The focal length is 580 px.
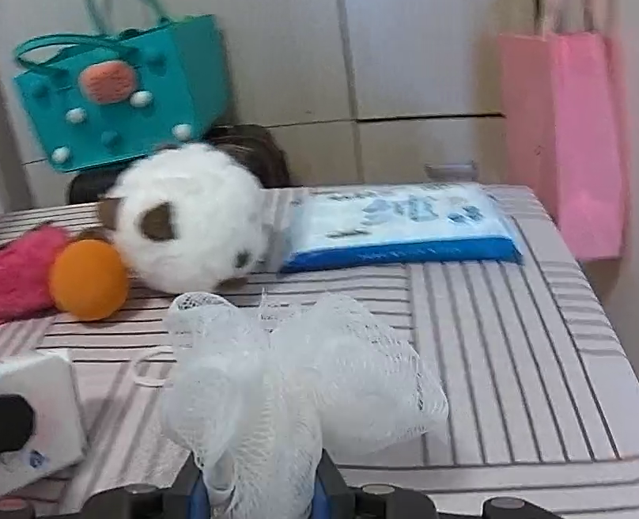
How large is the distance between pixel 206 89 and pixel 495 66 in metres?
0.53

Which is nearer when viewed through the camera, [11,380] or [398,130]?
[11,380]

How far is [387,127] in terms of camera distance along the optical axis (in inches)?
43.22

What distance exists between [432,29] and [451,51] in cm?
5.2

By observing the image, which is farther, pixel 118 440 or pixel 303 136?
pixel 303 136

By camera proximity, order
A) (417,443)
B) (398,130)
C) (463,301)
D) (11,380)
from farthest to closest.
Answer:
(398,130)
(463,301)
(417,443)
(11,380)

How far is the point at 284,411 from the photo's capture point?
0.400ft

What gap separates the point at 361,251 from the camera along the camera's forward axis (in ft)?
1.00

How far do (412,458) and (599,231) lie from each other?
1.781 ft

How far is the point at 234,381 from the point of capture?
0.401 feet

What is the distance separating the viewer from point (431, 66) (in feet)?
3.40

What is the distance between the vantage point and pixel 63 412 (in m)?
0.18

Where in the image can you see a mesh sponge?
[301, 380]

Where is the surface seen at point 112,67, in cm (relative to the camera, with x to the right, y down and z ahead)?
(-31.1, -30.6, 84.4)

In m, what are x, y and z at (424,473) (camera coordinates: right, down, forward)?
(0.036, 0.070, 0.184)

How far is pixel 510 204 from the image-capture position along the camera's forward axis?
37.2 centimetres

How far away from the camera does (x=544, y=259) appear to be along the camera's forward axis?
1.001ft

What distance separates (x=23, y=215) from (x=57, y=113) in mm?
549
